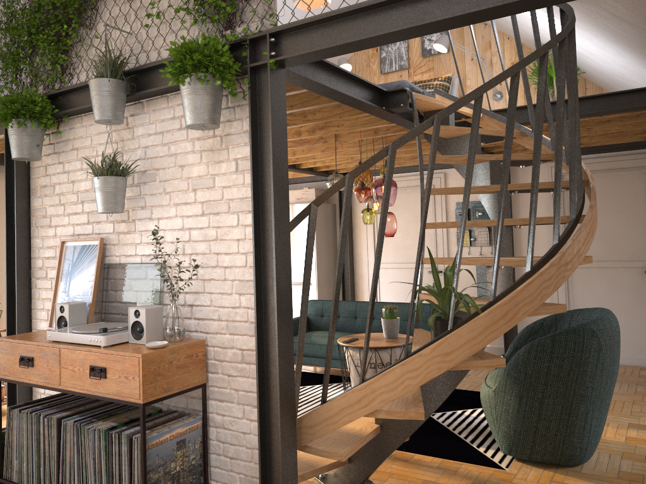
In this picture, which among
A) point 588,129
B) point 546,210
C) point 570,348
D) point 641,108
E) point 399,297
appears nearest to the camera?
point 570,348

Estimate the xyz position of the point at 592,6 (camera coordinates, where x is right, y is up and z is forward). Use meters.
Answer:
(1.72, 1.35, 3.56)

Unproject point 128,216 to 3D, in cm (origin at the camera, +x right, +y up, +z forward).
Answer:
(-118, 1, 339)

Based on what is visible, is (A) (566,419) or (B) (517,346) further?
(B) (517,346)

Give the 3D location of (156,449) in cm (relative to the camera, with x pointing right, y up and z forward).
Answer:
(-81, -112, 271)

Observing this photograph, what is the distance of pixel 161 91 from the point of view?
125 inches

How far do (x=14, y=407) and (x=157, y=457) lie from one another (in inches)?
44.5

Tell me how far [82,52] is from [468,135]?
2695 millimetres

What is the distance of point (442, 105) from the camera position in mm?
4126

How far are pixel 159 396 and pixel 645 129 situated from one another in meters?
4.93

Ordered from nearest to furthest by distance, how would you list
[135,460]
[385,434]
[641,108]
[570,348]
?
1. [135,460]
2. [385,434]
3. [570,348]
4. [641,108]

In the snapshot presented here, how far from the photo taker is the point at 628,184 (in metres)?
6.14

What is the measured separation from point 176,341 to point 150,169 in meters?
1.04

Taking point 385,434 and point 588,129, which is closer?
point 385,434

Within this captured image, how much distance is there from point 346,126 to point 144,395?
9.08 feet

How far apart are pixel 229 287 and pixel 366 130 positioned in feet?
8.18

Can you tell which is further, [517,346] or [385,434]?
[517,346]

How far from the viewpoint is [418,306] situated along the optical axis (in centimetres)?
271

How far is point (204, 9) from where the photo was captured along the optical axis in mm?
2890

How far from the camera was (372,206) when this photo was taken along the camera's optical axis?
203 inches

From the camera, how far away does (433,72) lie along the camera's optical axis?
732 cm

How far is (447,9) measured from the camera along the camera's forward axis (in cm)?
231

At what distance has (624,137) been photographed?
5721 millimetres
